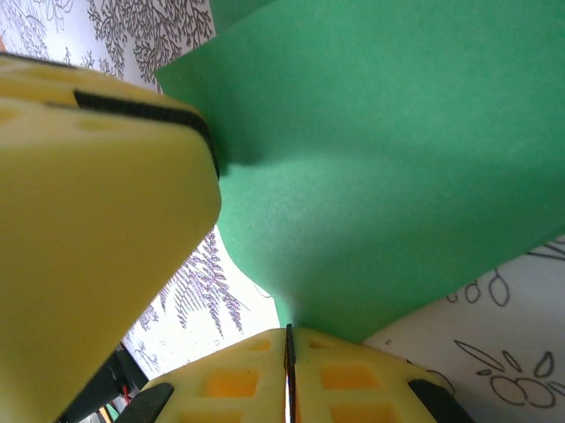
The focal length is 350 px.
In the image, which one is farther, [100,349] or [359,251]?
[359,251]

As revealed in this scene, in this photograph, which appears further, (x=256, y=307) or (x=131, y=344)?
(x=131, y=344)

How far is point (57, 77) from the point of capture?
0.210ft

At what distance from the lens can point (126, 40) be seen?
4.41 inches

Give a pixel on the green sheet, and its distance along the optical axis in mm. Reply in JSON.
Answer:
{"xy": [380, 159], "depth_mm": 53}

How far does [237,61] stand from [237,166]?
0.02 m

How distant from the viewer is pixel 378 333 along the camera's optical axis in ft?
0.24

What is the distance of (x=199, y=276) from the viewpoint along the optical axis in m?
0.14

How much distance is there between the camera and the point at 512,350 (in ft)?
0.17

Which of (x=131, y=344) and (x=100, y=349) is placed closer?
(x=100, y=349)

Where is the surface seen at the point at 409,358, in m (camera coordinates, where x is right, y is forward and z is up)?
(0.025, 0.069, -0.029)

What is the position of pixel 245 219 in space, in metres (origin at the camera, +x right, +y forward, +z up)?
(-0.010, 0.084, -0.002)

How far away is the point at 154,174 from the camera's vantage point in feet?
0.15

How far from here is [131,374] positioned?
0.34 m

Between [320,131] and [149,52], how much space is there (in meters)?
0.07

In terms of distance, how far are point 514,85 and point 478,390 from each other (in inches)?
1.99

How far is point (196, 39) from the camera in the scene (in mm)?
84

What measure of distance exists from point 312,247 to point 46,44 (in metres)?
0.20
